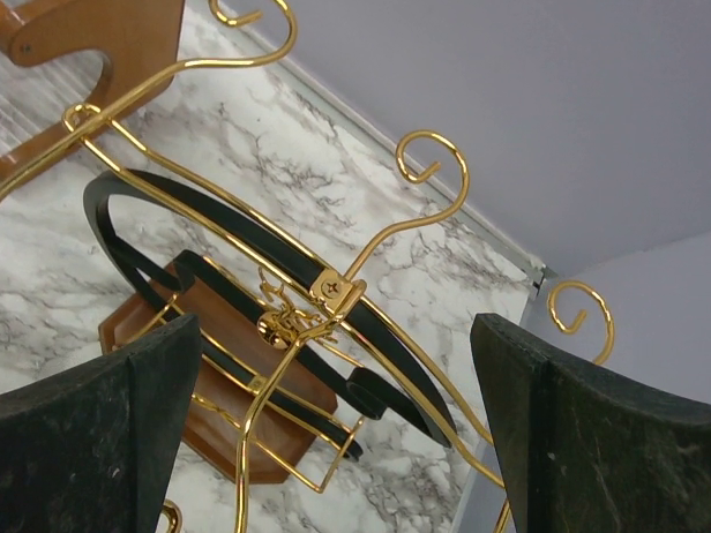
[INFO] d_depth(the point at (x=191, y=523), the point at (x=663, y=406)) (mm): 315
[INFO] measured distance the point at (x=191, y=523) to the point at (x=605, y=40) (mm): 549
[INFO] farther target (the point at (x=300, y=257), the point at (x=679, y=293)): point at (x=679, y=293)
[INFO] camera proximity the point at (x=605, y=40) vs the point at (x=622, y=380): point at (x=622, y=380)
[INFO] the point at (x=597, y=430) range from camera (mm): 74
